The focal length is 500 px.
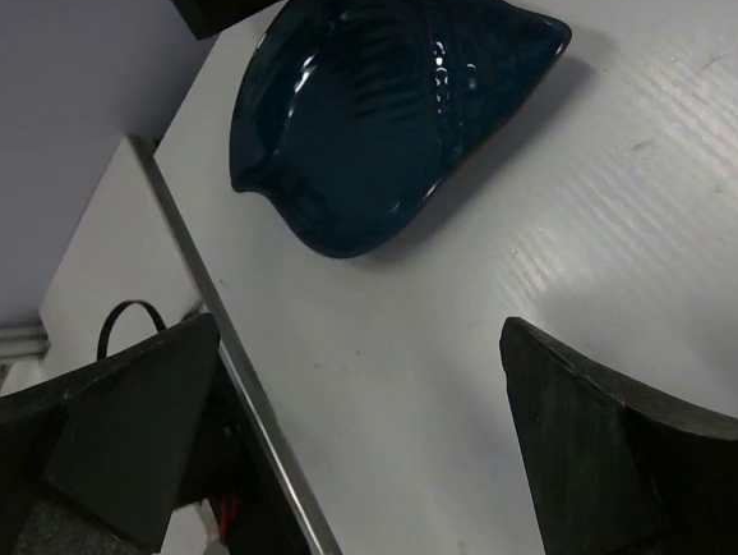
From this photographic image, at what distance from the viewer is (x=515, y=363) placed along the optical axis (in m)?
0.134

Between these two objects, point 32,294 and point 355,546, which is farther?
point 32,294

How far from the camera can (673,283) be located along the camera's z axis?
19.4 centimetres

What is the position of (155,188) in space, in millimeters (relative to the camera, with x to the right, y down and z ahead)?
(-187, -78, 438)

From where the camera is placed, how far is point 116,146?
0.476 metres

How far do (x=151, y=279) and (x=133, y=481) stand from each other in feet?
1.187

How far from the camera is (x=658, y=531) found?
0.066 meters

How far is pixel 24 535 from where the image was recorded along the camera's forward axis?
72mm

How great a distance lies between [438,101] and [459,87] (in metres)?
0.012

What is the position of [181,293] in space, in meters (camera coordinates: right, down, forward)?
(-0.150, 0.013, 0.403)

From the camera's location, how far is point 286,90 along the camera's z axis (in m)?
0.299

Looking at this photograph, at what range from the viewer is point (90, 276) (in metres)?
0.513

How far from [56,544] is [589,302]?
199 mm

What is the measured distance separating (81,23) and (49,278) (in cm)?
31.4

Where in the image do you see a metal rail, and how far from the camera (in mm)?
[275, 445], 338 mm

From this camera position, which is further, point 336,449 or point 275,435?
point 275,435

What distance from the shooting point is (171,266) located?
1.354 ft

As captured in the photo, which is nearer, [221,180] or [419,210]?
[419,210]
